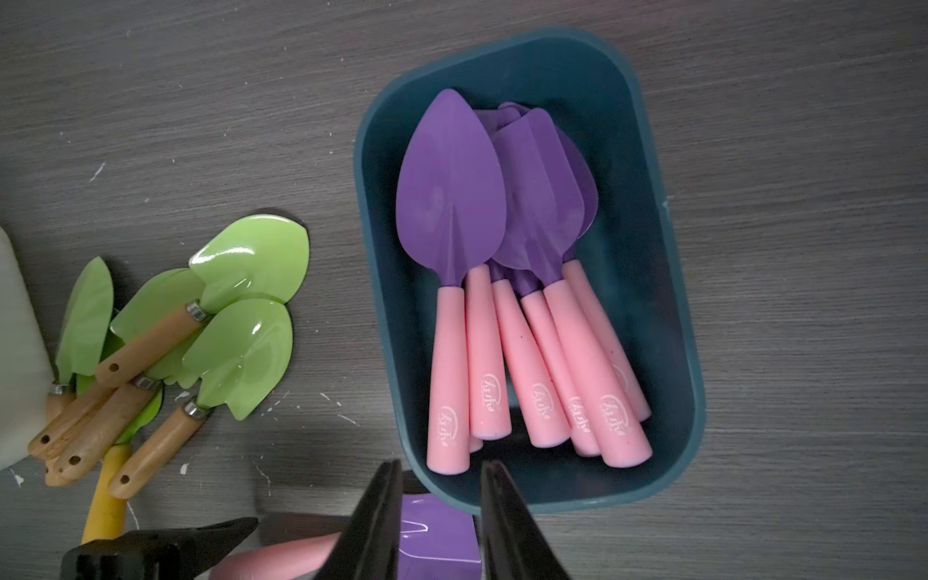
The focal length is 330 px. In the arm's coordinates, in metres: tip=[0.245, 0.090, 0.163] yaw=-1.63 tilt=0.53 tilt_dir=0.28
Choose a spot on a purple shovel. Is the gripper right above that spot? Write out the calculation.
Purple shovel: pixel (449, 188)
Spot straight below the gripper: (481, 390)
Error right in the picture ≈ -0.022 m
Error up in the picture ≈ 0.118 m
Picture right, in the arm's axes = (cos(yaw), sin(yaw)) = (cos(-1.63), sin(-1.63)) = (-0.059, -0.998)
Picture up, in the arm's axes = (-sin(yaw), cos(yaw)) = (0.998, -0.059)
Move = error right × picture right + error up × picture up = -0.022 × (-0.059, -0.998) + 0.118 × (0.998, -0.059) = (0.119, 0.015) m
Goal = tip + move = (0.245, 0.090) + (0.119, 0.015) = (0.364, 0.105) m
Length of the move = √(0.119² + 0.015²) = 0.120 m
Lined up (within 0.02 m)? 0.120 ≥ 0.02, so no
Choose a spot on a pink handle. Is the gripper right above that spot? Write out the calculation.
Pink handle: pixel (575, 276)
Spot straight below the gripper: (481, 390)
Error right in the picture ≈ 0.059 m
Error up in the picture ≈ 0.065 m
Picture right, in the arm's axes = (cos(yaw), sin(yaw)) = (cos(-1.63), sin(-1.63)) = (-0.059, -0.998)
Picture up, in the arm's axes = (-sin(yaw), cos(yaw)) = (0.998, -0.059)
Move = error right × picture right + error up × picture up = 0.059 × (-0.059, -0.998) + 0.065 × (0.998, -0.059) = (0.061, -0.063) m
Goal = tip + move = (0.245, 0.090) + (0.061, -0.063) = (0.306, 0.027) m
Length of the move = √(0.061² + (-0.063)²) = 0.088 m
Lined up (within 0.02 m)? 0.088 ≥ 0.02, so no
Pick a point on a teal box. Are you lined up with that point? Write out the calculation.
Teal box: pixel (556, 69)
Spot straight below the gripper: (481, 390)
Error right in the picture ≈ 0.044 m
Error up in the picture ≈ 0.177 m
Picture right, in the arm's axes = (cos(yaw), sin(yaw)) = (cos(-1.63), sin(-1.63)) = (-0.059, -0.998)
Picture up, in the arm's axes = (-sin(yaw), cos(yaw)) = (0.998, -0.059)
Move = error right × picture right + error up × picture up = 0.044 × (-0.059, -0.998) + 0.177 × (0.998, -0.059) = (0.174, -0.054) m
Goal = tip + move = (0.245, 0.090) + (0.174, -0.054) = (0.419, 0.036) m
Length of the move = √(0.174² + (-0.054)²) = 0.182 m
Lined up (within 0.02 m)? 0.182 ≥ 0.02, so no
